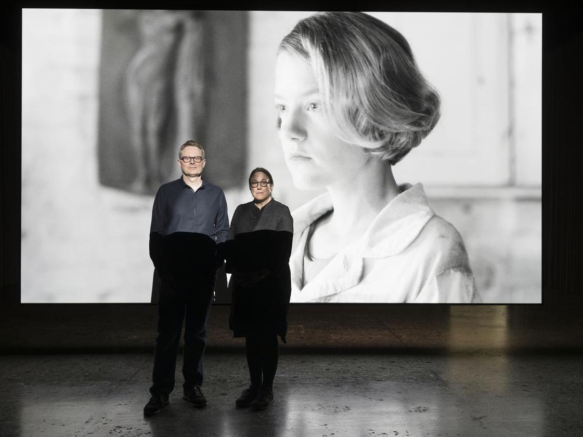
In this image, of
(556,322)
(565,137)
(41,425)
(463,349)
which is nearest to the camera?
(41,425)

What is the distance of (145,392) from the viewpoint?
445cm

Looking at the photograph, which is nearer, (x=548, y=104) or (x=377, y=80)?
(x=377, y=80)

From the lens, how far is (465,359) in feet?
18.0

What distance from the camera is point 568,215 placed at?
10407 mm

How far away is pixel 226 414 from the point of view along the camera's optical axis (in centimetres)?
395

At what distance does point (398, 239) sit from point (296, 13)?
2334mm

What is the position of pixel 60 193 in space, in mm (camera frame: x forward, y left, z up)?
(5977, 2133, 235)

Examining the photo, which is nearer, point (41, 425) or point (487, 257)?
point (41, 425)

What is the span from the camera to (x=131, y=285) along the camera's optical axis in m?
6.04

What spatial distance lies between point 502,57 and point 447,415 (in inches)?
142

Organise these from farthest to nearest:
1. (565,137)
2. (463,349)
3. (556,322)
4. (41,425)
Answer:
(565,137), (556,322), (463,349), (41,425)

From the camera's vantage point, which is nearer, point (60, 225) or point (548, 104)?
point (60, 225)

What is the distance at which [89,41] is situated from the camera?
600cm

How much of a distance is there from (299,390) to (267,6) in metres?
5.25

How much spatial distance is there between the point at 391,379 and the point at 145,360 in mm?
2050

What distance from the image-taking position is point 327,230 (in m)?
6.11

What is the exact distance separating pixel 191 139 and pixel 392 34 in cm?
214

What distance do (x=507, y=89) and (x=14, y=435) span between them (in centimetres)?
497

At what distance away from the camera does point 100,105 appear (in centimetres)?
601

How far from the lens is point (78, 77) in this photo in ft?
19.7

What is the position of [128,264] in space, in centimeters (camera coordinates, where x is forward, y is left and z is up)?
(604, 152, -43)

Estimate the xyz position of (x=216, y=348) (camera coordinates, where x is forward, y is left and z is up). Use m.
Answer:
(5.90, 0.69, -1.18)
